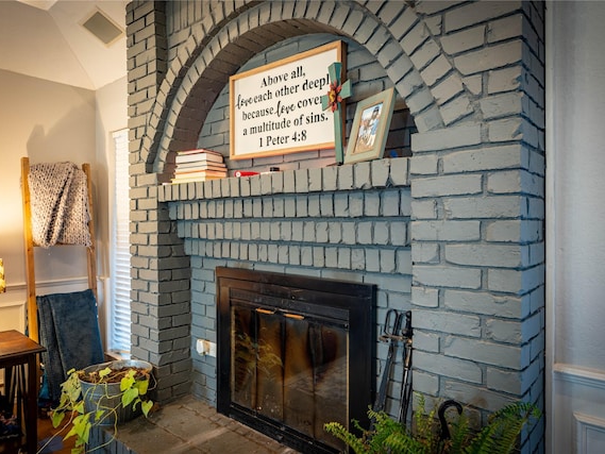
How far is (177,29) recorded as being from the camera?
250 cm

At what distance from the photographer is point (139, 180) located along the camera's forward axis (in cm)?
268

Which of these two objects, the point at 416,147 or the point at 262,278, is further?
the point at 262,278

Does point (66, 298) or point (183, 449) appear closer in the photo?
point (183, 449)

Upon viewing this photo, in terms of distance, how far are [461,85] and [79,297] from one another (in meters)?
3.37

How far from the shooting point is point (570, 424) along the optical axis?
1546 mm

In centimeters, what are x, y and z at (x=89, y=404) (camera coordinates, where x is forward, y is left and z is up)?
(233, 119, -99)

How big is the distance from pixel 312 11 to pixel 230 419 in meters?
2.19

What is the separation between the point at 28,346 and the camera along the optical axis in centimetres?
266

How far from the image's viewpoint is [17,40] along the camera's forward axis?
3181 millimetres

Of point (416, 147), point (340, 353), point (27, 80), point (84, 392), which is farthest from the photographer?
point (27, 80)

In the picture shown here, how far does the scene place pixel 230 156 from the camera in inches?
95.2

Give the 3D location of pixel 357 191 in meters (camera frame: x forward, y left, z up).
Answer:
(1.77, -0.23, 0.15)

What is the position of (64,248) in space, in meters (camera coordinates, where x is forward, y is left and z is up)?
(3.69, 2.11, -0.19)

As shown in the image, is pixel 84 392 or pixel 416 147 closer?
pixel 416 147

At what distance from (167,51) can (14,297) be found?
2376 millimetres

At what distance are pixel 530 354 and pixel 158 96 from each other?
2332 millimetres

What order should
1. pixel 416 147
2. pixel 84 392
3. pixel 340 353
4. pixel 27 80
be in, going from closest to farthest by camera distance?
pixel 416 147
pixel 340 353
pixel 84 392
pixel 27 80

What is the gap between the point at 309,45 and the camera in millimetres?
2129

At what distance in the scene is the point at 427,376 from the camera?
1.54m

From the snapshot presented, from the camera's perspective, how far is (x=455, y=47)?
146 centimetres

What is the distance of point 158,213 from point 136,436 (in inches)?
49.2

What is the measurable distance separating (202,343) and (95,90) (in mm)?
2663
